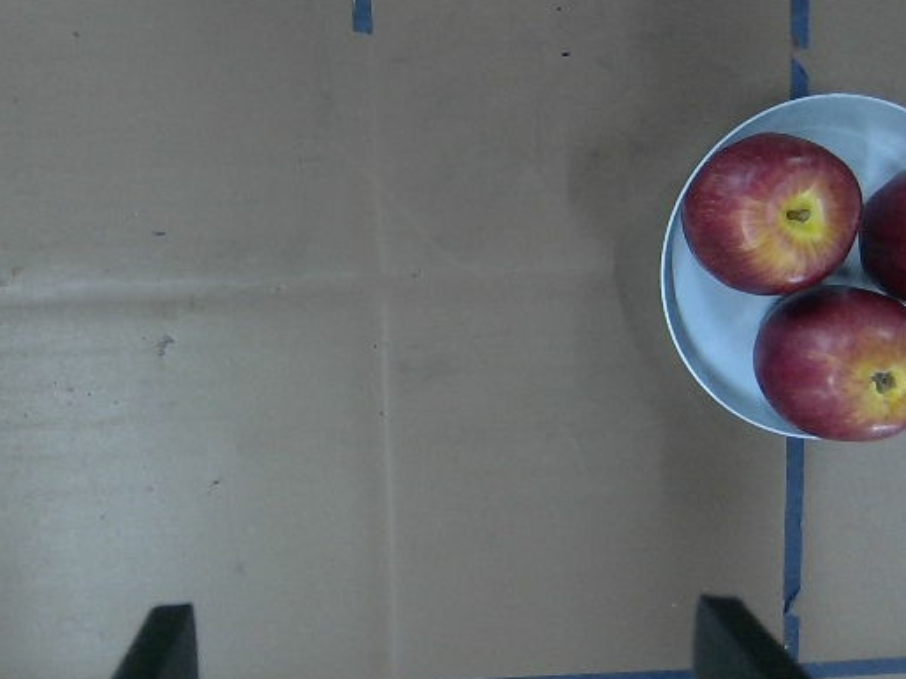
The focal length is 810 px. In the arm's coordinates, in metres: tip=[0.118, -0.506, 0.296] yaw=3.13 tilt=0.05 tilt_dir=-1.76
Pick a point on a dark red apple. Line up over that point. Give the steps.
Dark red apple: pixel (901, 211)
Spot straight below the gripper: (399, 408)
Gap right in the picture: about 0.246 m
Gap up in the picture: about 0.101 m
Picture right, in the arm's axes = (cos(yaw), sin(yaw)) = (cos(3.13), sin(3.13)) = (-1.000, 0.012)
Picture up, in the arm's axes = (-sin(yaw), cos(yaw)) = (-0.012, -1.000)
Move = gap right * picture right + gap up * picture up = 0.246 * (-1.000, 0.012) + 0.101 * (-0.012, -1.000) = (-0.247, -0.098) m
Goal = tip + move = (0.118, -0.506) + (-0.247, -0.098) = (-0.129, -0.604) m
Length of the move = sqrt((-0.247)^2 + (-0.098)^2) = 0.266 m
Lined up already (within 0.02 m)? 0.266 >= 0.02, so no
